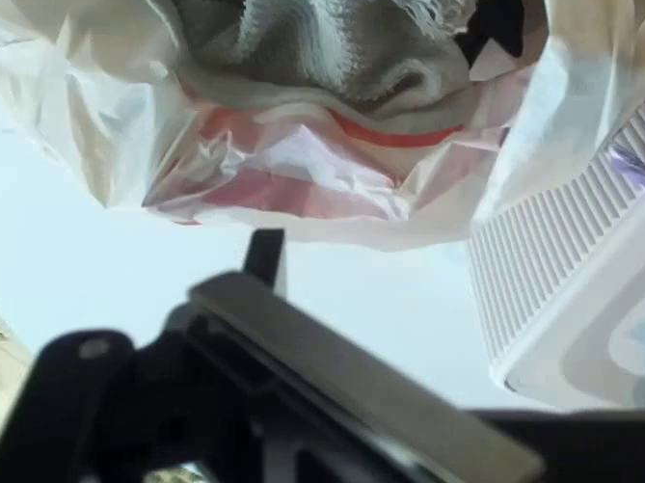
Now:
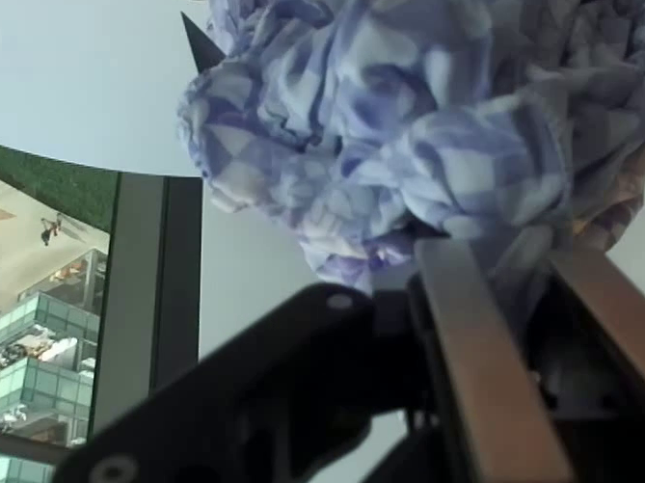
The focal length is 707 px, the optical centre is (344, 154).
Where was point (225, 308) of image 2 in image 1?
out of view
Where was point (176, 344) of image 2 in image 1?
out of view
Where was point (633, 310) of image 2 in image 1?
on the gripper
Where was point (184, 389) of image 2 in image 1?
on the gripper
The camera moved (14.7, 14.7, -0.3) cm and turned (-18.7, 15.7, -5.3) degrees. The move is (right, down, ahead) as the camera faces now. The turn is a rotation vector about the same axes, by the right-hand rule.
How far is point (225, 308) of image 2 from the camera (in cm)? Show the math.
Match in image 1: out of view, so can't triangulate
Depth ≈ 152.4 cm
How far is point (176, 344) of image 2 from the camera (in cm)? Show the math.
Match in image 1: out of view, so can't triangulate
Depth ≈ 154.6 cm
